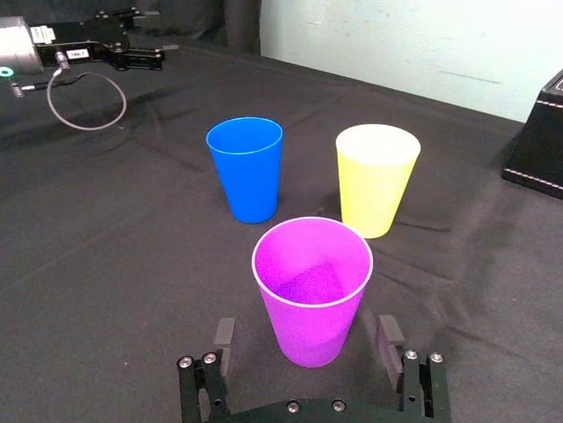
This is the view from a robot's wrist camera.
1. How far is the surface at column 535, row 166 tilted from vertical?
0°.
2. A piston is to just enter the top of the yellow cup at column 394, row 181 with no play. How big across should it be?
5.9 centimetres.
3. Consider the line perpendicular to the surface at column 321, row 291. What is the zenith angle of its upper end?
81°.
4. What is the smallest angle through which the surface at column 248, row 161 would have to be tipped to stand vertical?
7°.
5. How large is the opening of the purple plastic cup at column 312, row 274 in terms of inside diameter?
5.9 centimetres.
